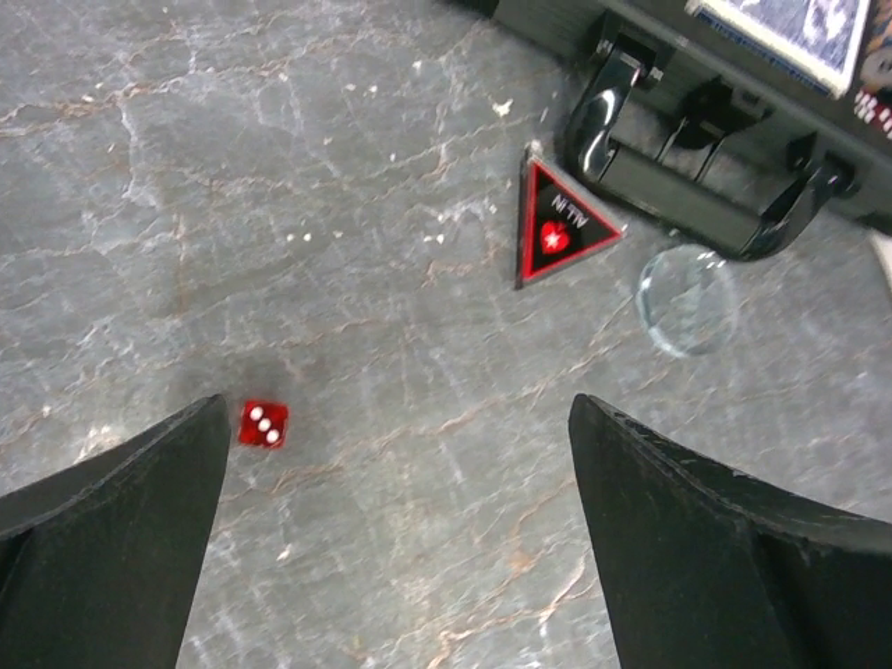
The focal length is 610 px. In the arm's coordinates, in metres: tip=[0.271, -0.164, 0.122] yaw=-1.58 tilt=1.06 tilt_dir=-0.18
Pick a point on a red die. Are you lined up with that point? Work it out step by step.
Red die: at (264, 414)
Where the gripper would land if lowered vertically: (326, 418)
Gap right in the image ≈ -0.026 m
Gap up in the image ≈ 0.002 m
Image right, in the arm's axes = (cos(yaw), sin(yaw)) = (cos(-1.58), sin(-1.58)) = (-0.009, -1.000)
Image up, in the arm's axes = (-sin(yaw), cos(yaw)) = (1.000, -0.009)
Move = gap right × image right + gap up × image up = -0.026 × (-0.009, -1.000) + 0.002 × (1.000, -0.009) = (0.002, 0.026) m
Target = tip + move = (0.271, -0.164) + (0.002, 0.026) = (0.273, -0.138) m
Length of the move = √(0.002² + 0.026²) = 0.026 m
Lined up (within 0.02 m)? 0.026 ≥ 0.02, so no
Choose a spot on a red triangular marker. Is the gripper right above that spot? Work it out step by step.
Red triangular marker: at (567, 229)
Where the gripper would land if lowered vertically: (326, 418)
Gap right in the image ≈ 0.114 m
Gap up in the image ≈ 0.089 m
Image right, in the arm's axes = (cos(yaw), sin(yaw)) = (cos(-1.58), sin(-1.58)) = (-0.009, -1.000)
Image up, in the arm's axes = (-sin(yaw), cos(yaw)) = (1.000, -0.009)
Move = gap right × image right + gap up × image up = 0.114 × (-0.009, -1.000) + 0.089 × (1.000, -0.009) = (0.088, -0.115) m
Target = tip + move = (0.271, -0.164) + (0.088, -0.115) = (0.359, -0.279) m
Length of the move = √(0.088² + (-0.115)²) = 0.145 m
Lined up (within 0.02 m)? 0.145 ≥ 0.02, so no
